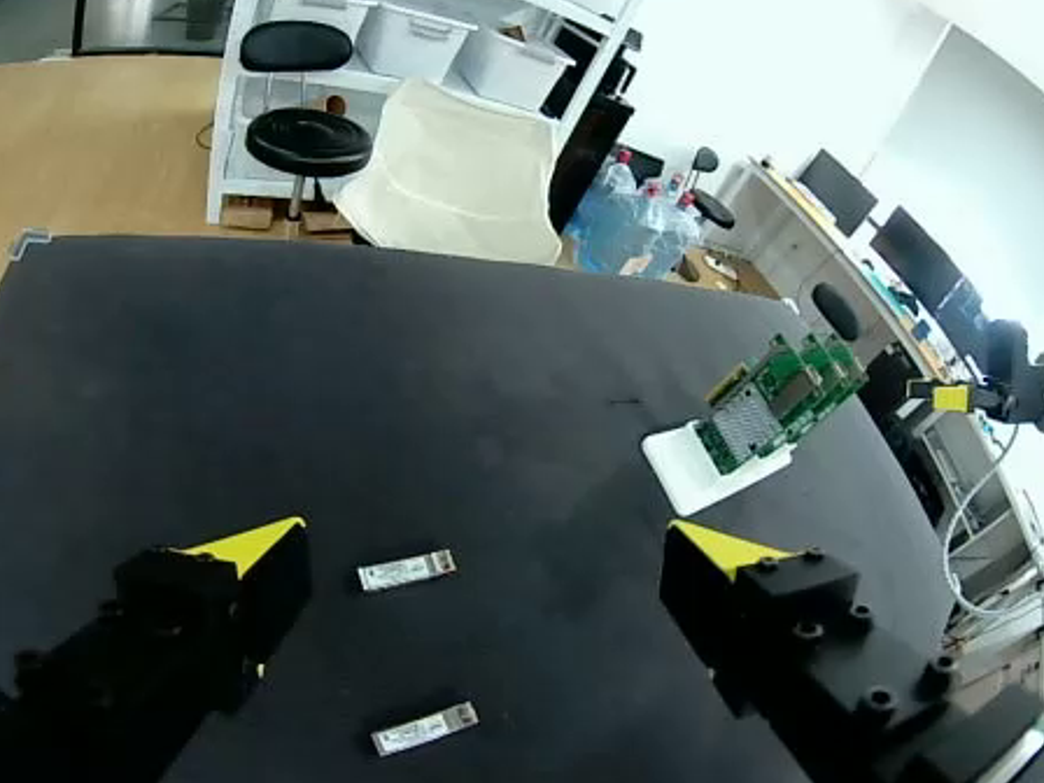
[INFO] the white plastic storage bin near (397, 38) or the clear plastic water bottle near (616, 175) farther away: clear plastic water bottle
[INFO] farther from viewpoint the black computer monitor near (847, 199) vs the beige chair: black computer monitor
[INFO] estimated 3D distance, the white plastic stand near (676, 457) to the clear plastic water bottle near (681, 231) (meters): 1.896
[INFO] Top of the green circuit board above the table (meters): 0.152
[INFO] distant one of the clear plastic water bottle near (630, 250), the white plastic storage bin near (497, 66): clear plastic water bottle
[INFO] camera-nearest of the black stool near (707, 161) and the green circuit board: green circuit board
